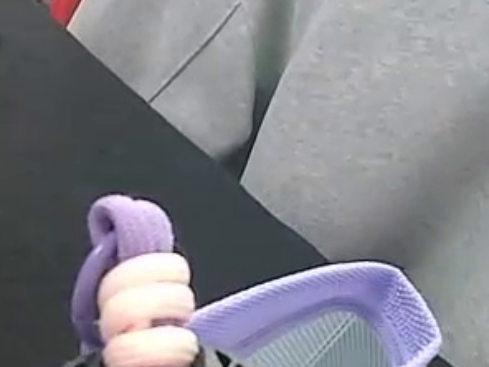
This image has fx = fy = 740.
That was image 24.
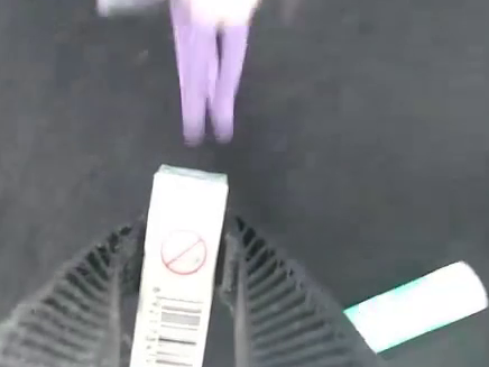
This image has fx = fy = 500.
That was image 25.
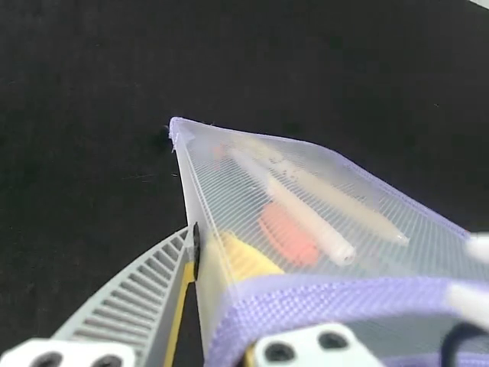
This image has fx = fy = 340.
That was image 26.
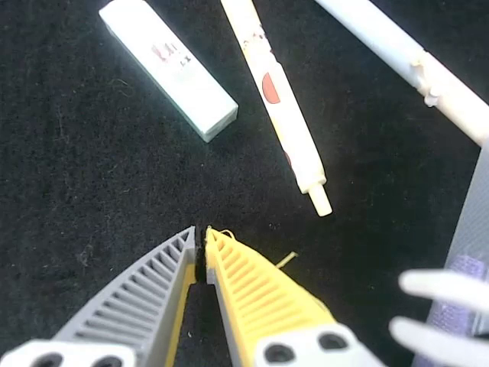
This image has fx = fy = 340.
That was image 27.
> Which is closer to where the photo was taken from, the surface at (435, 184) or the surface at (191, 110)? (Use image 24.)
the surface at (435, 184)
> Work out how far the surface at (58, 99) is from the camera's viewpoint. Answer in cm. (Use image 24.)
54 centimetres
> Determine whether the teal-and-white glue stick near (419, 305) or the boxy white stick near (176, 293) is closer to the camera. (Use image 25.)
the boxy white stick
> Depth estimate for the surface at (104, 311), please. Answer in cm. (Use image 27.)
9 centimetres
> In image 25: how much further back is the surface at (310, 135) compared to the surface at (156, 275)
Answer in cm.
8 centimetres
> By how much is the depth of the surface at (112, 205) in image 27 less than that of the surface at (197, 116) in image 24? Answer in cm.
50 centimetres
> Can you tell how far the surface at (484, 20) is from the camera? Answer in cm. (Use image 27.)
16 centimetres
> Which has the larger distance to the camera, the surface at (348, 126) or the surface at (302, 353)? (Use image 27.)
the surface at (348, 126)
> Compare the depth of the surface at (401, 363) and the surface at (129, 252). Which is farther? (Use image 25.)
the surface at (401, 363)
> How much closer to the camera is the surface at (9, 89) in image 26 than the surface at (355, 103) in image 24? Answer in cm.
28 centimetres
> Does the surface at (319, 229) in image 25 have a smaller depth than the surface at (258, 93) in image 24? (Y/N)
Y
